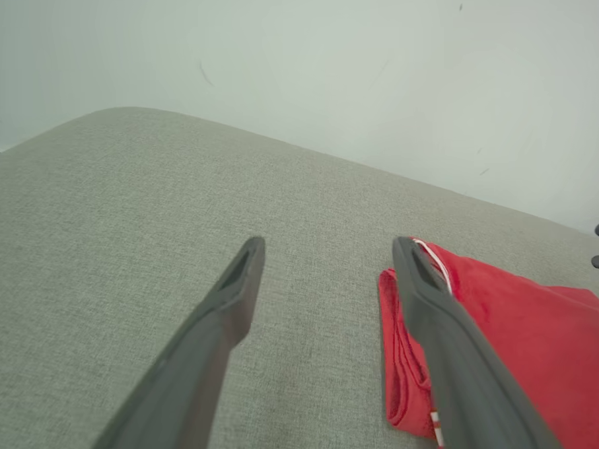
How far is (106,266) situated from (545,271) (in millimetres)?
405

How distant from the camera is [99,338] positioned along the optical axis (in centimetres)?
18.6

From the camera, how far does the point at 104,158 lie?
12.72 inches

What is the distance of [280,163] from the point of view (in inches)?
15.11

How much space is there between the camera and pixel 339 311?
0.225 m

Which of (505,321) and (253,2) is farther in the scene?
(253,2)

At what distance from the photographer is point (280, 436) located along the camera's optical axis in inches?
6.56

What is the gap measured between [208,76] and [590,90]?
2.226 ft

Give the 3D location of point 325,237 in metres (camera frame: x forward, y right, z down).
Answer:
(0.284, 0.023, 0.011)

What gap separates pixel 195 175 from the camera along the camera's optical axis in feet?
1.059

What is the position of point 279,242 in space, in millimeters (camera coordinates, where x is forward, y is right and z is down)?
(266, -16, 15)

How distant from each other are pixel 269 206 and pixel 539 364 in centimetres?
23.9

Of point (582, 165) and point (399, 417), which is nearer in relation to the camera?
point (399, 417)

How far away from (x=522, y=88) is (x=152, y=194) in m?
0.600

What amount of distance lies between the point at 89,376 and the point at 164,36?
568 mm

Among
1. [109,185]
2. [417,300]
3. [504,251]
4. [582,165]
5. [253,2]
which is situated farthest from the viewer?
[582,165]

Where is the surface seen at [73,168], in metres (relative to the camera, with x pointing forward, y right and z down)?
(0.303, -0.207, -0.052)

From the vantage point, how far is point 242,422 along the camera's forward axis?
16.9cm

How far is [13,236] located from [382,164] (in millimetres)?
553

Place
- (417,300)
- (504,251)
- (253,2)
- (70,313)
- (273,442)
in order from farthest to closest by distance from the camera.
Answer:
(253,2), (504,251), (70,313), (273,442), (417,300)

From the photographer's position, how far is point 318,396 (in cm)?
18.3

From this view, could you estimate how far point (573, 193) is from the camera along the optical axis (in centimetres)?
60.7

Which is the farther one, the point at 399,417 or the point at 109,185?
the point at 109,185
